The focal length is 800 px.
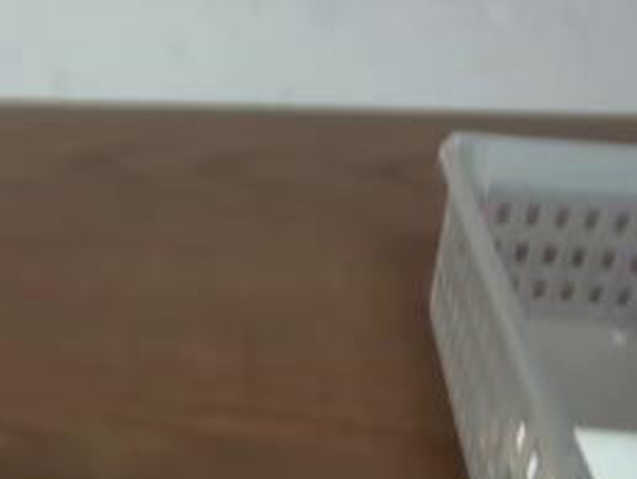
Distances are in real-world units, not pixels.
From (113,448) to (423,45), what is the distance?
0.41 metres

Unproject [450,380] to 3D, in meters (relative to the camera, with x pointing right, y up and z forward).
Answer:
(0.055, -0.062, 0.367)

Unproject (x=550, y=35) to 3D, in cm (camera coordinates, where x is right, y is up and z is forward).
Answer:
(16.3, 14.8, 62.8)

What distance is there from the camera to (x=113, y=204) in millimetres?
470

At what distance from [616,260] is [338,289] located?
13.0 cm

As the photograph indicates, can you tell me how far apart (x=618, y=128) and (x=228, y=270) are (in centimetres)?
36.9

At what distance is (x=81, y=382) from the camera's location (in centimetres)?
33.9

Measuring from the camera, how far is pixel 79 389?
0.34 m

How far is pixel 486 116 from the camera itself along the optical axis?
65.0 cm

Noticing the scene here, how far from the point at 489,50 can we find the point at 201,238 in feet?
0.95

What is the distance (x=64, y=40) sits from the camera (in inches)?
21.79

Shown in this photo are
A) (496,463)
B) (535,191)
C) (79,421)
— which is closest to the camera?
(496,463)

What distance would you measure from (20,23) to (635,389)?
0.44 metres

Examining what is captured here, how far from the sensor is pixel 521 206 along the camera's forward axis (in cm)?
39.3

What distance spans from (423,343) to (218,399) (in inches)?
4.35

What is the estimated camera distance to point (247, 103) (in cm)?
61.1

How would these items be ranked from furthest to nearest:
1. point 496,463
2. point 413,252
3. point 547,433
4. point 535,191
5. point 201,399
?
point 413,252 → point 535,191 → point 201,399 → point 496,463 → point 547,433

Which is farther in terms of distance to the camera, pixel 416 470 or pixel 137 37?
pixel 137 37

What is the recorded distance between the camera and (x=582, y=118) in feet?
2.19

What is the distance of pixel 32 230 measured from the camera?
43.2 centimetres

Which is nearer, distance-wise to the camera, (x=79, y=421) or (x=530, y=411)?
(x=530, y=411)

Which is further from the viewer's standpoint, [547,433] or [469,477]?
[469,477]

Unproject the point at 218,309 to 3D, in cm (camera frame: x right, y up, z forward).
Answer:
(-5.1, -3.5, 40.0)
